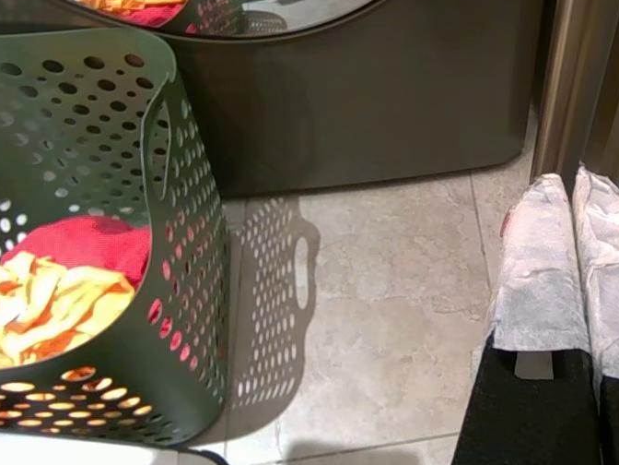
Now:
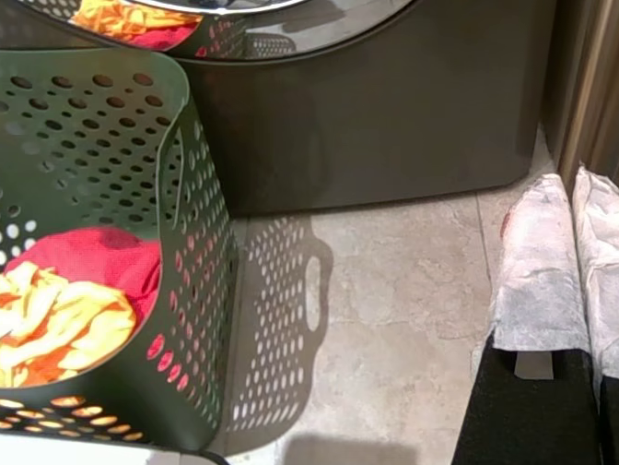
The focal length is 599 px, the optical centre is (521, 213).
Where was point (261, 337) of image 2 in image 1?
[257, 316]
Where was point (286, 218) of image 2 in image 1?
[280, 198]
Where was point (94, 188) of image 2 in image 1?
[85, 177]
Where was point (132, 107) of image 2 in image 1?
[123, 90]
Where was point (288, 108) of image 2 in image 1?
[281, 88]
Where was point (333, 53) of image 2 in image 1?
[325, 33]
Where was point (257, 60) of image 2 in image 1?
[247, 38]
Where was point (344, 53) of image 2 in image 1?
[335, 33]
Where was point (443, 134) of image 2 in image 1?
[433, 113]
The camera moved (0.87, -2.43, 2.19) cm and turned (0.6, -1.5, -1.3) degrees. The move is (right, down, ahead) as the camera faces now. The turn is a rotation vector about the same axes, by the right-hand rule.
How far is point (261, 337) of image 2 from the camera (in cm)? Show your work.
Same point in image 1: (257, 316)
Lens distortion: small
Corrected for the turn = (257, 316) rotated by (-0.6, 1.5, 1.3) degrees = (273, 315)
Disparity in y = 315 - 337 = -22 px
Pixels from centre = 315 - 213 = 102 px
Depth = (focal length * move down - pixels from centre * move ahead) / disparity = (599 * (-2.43) - 102 * 2.19) / (-22) = (-1455.57 - 223.38) / (-22) = -1678.95 / (-22) = 76.3 cm
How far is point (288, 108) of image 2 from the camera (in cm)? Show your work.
Same point in image 1: (281, 88)
Lens distortion: small
Corrected for the turn = (281, 88) rotated by (-0.6, 1.5, 1.3) degrees = (302, 91)
Disparity in y = 91 - 108 = -17 px
Pixels from centre = 91 - 213 = -122 px
Depth = (focal length * move down - pixels from centre * move ahead) / disparity = (599 * (-2.43) - (-122) * 2.19) / (-17) = (-1455.57 - (-267.18)) / (-17) = -1188.39 / (-17) = 69.9 cm
